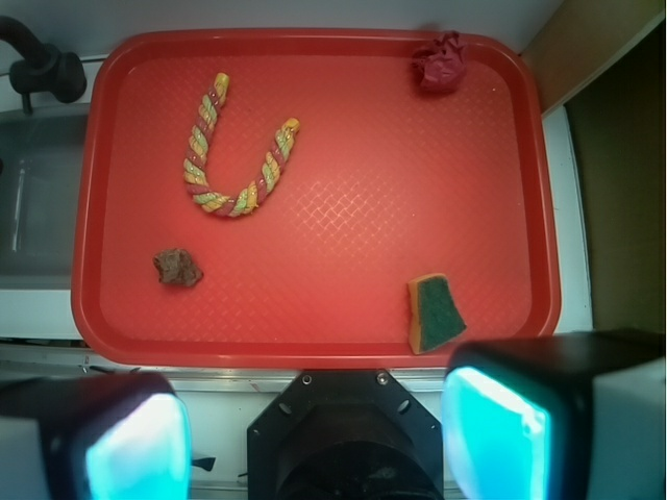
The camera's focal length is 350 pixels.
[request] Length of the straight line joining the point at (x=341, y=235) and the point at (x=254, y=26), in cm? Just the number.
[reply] 20.7
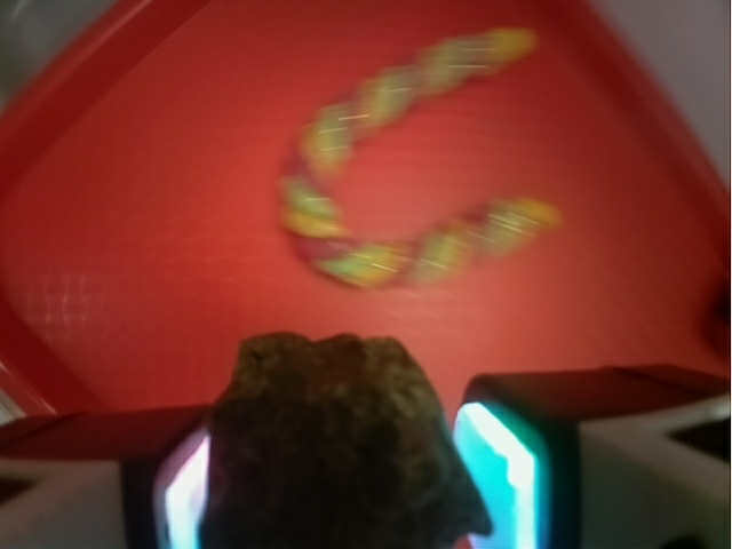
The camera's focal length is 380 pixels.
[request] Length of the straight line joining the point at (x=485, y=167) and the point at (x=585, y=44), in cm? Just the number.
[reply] 7.7
